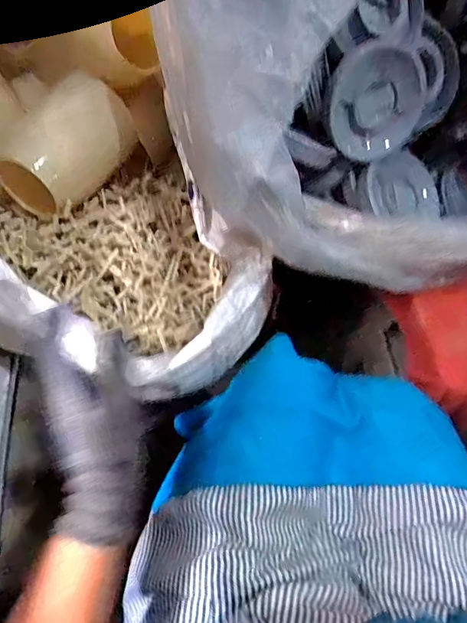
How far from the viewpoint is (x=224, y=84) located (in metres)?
0.47

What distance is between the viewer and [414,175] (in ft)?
2.18

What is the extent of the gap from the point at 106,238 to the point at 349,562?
1.658ft

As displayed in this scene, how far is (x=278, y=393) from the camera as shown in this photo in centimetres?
50.8

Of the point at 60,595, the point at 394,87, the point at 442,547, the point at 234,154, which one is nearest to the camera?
the point at 60,595

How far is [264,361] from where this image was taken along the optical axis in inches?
21.37

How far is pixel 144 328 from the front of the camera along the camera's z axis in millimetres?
657

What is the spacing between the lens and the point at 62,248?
0.64 m

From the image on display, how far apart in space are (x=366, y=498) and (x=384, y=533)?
0.115 feet

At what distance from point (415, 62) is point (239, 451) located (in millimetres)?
533

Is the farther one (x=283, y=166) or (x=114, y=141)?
(x=114, y=141)

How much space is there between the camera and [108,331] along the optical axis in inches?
25.30

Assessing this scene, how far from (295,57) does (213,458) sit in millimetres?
427

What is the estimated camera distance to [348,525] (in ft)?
1.50

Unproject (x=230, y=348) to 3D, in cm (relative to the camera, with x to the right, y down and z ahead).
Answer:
(-0.5, 4.9, 60.2)

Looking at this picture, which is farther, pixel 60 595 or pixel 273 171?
pixel 273 171

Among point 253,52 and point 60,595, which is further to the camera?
point 253,52

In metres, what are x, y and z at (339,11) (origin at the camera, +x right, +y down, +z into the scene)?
(0.105, -0.297, 0.451)

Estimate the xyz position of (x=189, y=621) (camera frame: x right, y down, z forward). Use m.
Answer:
(-0.038, 0.270, 0.396)

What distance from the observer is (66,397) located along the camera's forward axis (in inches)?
13.84

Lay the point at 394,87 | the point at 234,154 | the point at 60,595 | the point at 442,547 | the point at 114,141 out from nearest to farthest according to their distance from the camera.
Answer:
the point at 60,595 → the point at 442,547 → the point at 234,154 → the point at 394,87 → the point at 114,141

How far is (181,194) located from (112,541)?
0.58 m

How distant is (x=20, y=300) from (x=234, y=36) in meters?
0.36
